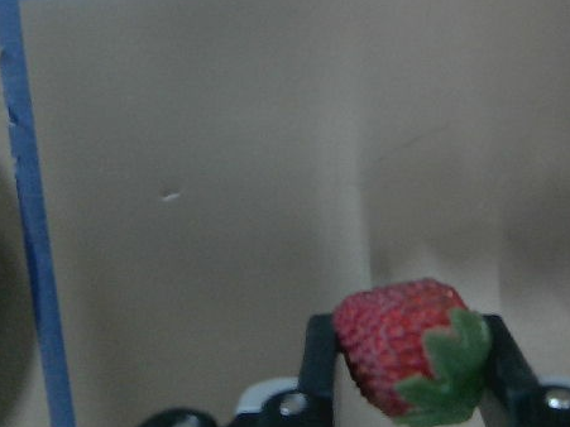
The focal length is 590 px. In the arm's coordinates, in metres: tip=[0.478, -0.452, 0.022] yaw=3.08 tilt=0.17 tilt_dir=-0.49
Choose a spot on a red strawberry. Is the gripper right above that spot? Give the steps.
Red strawberry: at (415, 346)
Spot straight below the gripper: (406, 350)
Gap right in the picture ≈ 0.005 m
Gap up in the picture ≈ 0.013 m
Picture right, in the arm's axes = (cos(yaw), sin(yaw)) = (cos(3.08), sin(3.08)) = (-0.998, 0.062)
Picture up, in the arm's axes = (-sin(yaw), cos(yaw)) = (-0.062, -0.998)
Move = gap right × picture right + gap up × picture up = 0.005 × (-0.998, 0.062) + 0.013 × (-0.062, -0.998) = (-0.006, -0.013) m
Goal = tip + move = (0.478, -0.452) + (-0.006, -0.013) = (0.472, -0.465) m
Distance to move = √((-0.006)² + (-0.013)²) = 0.014 m
Lined up (within 0.02 m)? 0.014 < 0.02, so yes
